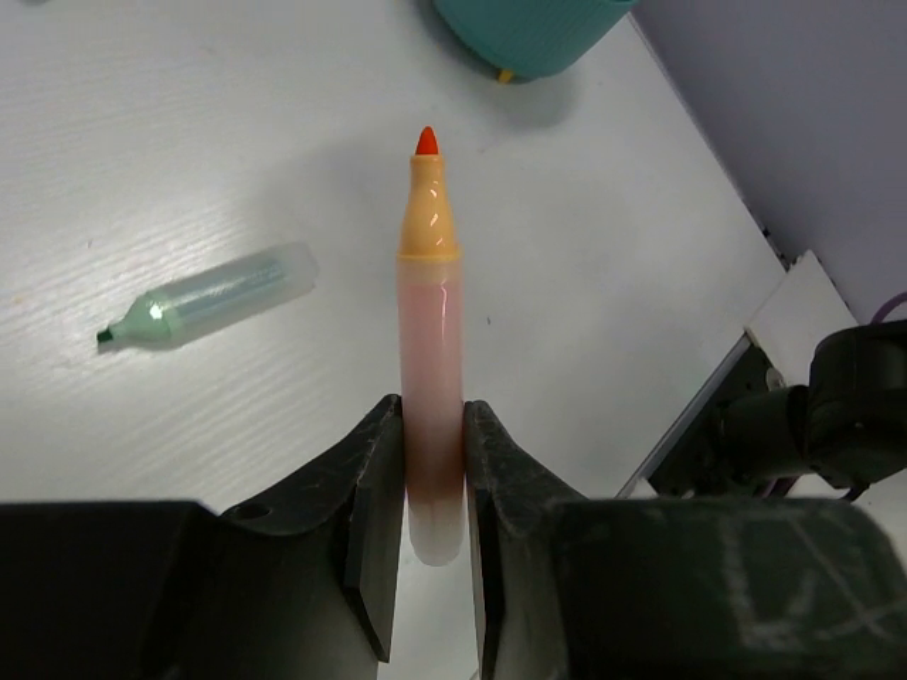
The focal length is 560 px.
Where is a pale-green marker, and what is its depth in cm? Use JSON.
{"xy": [184, 310], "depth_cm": 24.4}
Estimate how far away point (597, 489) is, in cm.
35.1
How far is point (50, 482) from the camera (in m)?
0.210
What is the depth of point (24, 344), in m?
0.218
